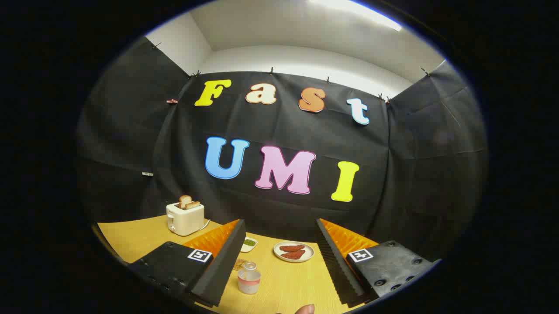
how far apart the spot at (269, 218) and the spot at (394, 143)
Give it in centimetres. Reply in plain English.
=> The spot at (394, 143) lies at a distance from the spot at (269, 218) of about 107.7 centimetres.
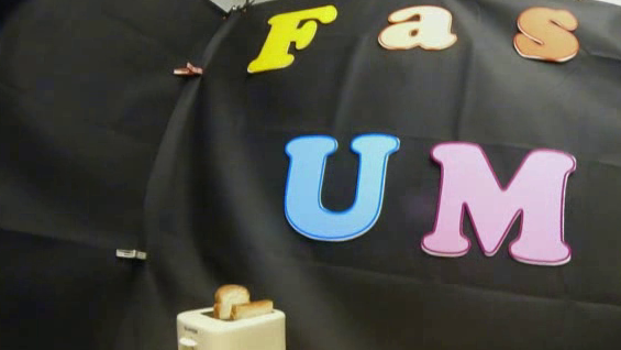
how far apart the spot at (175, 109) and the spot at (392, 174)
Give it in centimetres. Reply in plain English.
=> The spot at (392, 174) lies at a distance from the spot at (175, 109) of about 93.4 centimetres.
